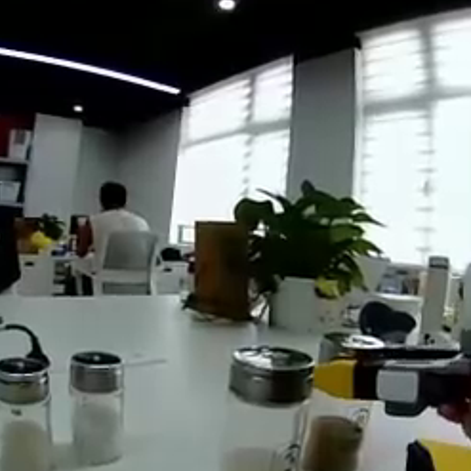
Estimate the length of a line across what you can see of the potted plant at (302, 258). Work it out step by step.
Actual size ~ 29.3 cm
Edges: (252, 273), (368, 240)
Size in pixels = sqrt((368 - 252)**2 + (273 - 240)**2) = 121 px
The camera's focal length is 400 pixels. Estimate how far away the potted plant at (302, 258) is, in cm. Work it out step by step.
Distance = focal length * actual size / size in pixels = 400 * 29.3 / 121 = 96.9 cm
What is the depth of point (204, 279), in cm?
110.3
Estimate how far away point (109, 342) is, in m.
0.693
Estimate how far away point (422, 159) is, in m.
2.188
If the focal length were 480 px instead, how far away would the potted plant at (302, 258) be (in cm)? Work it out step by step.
Distance = focal length * actual size / size in pixels = 480 * 29.3 / 121 = 116.2 cm
